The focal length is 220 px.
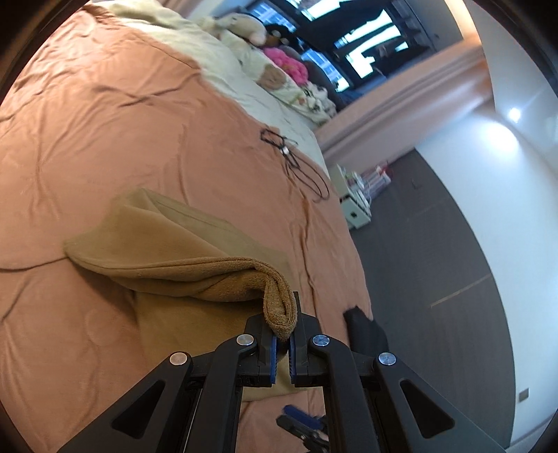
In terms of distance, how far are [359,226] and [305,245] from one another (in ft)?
4.341

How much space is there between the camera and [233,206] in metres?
0.467

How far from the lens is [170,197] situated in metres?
0.347

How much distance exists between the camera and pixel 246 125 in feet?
2.201

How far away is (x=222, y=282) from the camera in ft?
0.393

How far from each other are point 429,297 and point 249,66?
2.017 meters

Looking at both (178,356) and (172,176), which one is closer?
(178,356)

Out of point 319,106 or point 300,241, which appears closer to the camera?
point 300,241

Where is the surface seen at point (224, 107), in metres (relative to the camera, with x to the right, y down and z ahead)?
(-0.201, -0.461, 0.609)

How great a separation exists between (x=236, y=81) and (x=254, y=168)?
0.632 meters

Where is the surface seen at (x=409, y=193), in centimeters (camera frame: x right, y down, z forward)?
(109.2, -42.7, 158.8)

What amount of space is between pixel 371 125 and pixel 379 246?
3.196 ft

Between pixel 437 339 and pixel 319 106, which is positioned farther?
pixel 319 106

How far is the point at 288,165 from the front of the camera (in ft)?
2.513

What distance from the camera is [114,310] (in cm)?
20.1

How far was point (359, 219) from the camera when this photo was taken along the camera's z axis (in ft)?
5.657

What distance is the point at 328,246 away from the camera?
73.0cm
